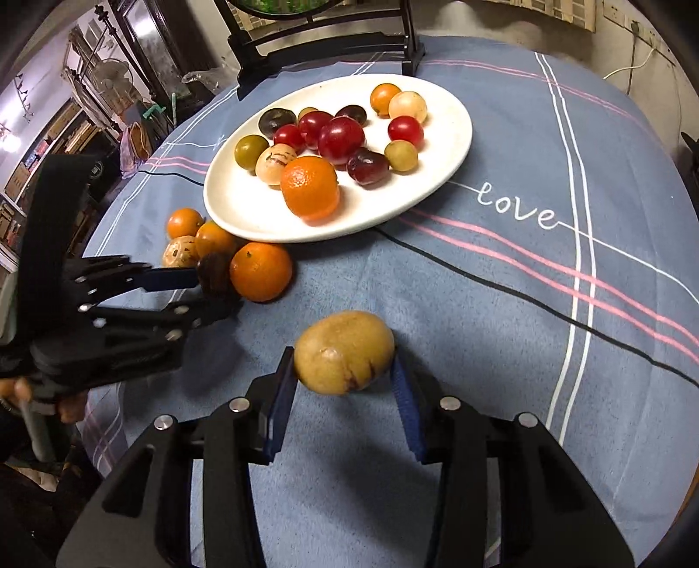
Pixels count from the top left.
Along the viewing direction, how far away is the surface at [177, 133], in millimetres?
406mm from the camera.
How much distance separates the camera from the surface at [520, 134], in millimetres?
About 188mm.
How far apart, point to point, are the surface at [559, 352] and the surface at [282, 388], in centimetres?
They're about 14.8cm apart.
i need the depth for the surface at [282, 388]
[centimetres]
I'd estimate 8.6cm.
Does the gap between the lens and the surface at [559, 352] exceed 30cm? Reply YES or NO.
NO
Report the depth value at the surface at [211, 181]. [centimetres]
I'd say 22.8cm.
